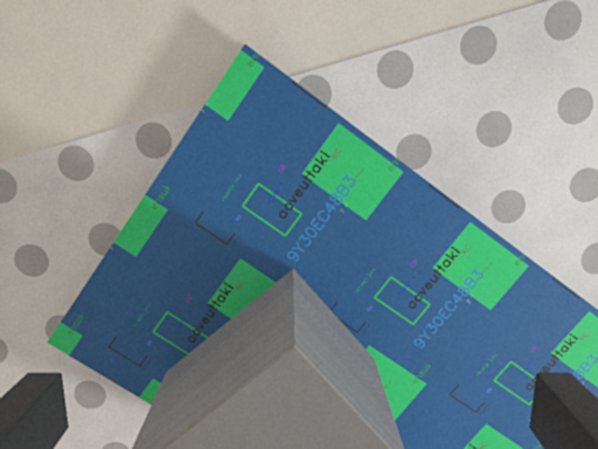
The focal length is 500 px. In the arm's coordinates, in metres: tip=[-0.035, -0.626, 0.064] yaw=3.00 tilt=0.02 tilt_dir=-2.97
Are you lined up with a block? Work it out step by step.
Block: pixel (273, 384)
Where the gripper would land: (297, 347)
Error right in the picture ≈ -0.007 m
Error up in the picture ≈ -0.011 m
Picture right, in the arm's axes = (cos(yaw), sin(yaw)) = (cos(3.00), sin(3.00)) = (-0.990, 0.141)
Picture up, in the arm's axes = (-sin(yaw), cos(yaw)) = (-0.141, -0.990)
Move = error right × picture right + error up × picture up = -0.007 × (-0.990, 0.141) + (-0.011) × (-0.141, -0.990) = (0.008, 0.010) m
Target = tip + move = (-0.035, -0.626) + (0.008, 0.010) = (-0.027, -0.616) m
Length of the move = √(0.008² + 0.010²) = 0.013 m
Lined up (within 0.02 m)? 0.013 < 0.02, so yes
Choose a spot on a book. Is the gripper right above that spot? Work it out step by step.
Book: pixel (352, 247)
Where the gripper would land: (297, 347)
Error right in the picture ≈ 0.023 m
Error up in the picture ≈ 0.009 m
Picture right, in the arm's axes = (cos(yaw), sin(yaw)) = (cos(3.00), sin(3.00)) = (-0.990, 0.141)
Picture up, in the arm's axes = (-sin(yaw), cos(yaw)) = (-0.141, -0.990)
Move = error right × picture right + error up × picture up = 0.023 × (-0.990, 0.141) + 0.009 × (-0.141, -0.990) = (-0.024, -0.006) m
Target = tip + move = (-0.035, -0.626) + (-0.024, -0.006) = (-0.059, -0.632) m
Length of the move = √((-0.024)² + (-0.006)²) = 0.025 m
Lined up (within 0.02 m)? 0.025 ≥ 0.02, so no
